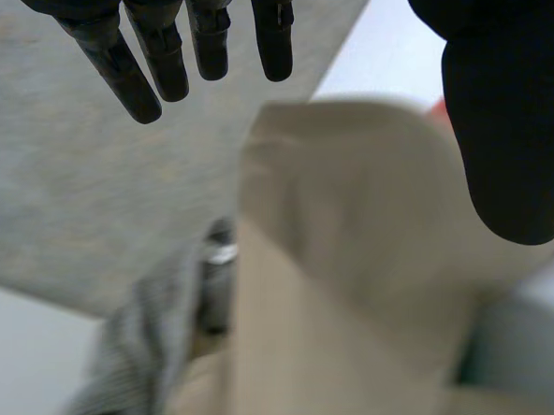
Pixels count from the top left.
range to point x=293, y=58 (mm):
610
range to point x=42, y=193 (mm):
524
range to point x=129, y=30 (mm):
514
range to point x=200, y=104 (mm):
573
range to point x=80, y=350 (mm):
551
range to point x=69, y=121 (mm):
514
